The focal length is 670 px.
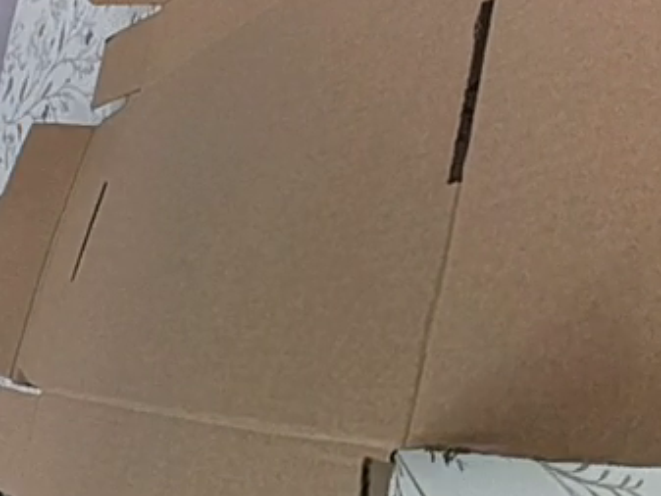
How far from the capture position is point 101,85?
42.4 cm

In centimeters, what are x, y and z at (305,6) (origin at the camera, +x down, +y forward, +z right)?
(-10.2, 27.0, -1.1)

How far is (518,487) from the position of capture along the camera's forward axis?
19.1 cm

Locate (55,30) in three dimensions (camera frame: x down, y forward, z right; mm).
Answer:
(-197, 545, -245)

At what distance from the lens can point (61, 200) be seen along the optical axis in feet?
1.34

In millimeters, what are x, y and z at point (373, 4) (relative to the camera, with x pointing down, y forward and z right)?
(-90, 237, 16)

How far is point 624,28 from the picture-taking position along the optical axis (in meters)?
0.16

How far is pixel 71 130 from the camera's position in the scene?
42.6 cm

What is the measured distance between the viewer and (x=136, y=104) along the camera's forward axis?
371 mm

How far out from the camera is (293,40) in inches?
10.58

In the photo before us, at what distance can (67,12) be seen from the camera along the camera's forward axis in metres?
0.53

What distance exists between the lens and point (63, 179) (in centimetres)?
41.4
